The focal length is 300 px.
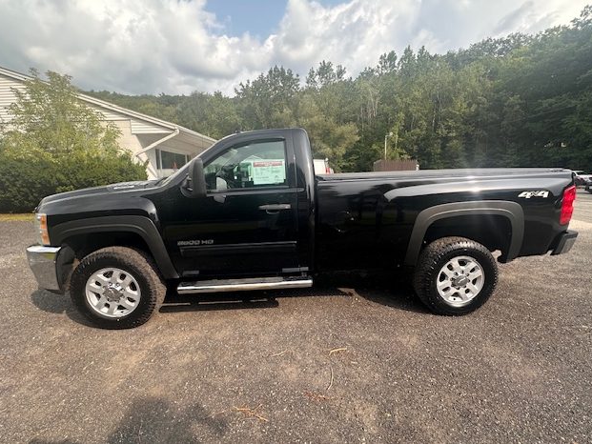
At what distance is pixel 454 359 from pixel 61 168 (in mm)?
11657

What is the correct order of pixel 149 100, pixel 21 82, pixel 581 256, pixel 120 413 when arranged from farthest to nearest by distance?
pixel 149 100, pixel 21 82, pixel 581 256, pixel 120 413

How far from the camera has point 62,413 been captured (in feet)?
6.83

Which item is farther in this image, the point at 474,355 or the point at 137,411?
the point at 474,355

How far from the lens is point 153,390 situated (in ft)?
7.47

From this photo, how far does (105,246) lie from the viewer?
3238mm

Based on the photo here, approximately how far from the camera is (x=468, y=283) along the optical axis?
10.3 feet

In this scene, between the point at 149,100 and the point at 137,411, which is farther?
the point at 149,100

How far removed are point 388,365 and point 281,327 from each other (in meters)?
1.07

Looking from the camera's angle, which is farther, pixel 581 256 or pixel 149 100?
pixel 149 100

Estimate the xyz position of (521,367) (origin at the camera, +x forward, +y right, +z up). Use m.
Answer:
(2.38, 1.79, -1.15)

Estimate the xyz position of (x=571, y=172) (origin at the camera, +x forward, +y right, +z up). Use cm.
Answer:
(320, 293, 52)

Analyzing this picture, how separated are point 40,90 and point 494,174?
13.6 m

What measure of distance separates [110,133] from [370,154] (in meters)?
44.4

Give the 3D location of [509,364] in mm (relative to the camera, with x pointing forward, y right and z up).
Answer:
(2412, 1712, -1141)

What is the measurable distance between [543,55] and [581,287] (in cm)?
4665

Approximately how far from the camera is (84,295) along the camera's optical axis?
119 inches

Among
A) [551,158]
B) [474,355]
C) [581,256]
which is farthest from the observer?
[551,158]

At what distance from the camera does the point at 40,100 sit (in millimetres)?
10287

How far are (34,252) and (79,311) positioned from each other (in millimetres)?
720

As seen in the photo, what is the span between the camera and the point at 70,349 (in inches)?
110

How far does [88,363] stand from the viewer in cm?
259

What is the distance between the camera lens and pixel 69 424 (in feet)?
6.52
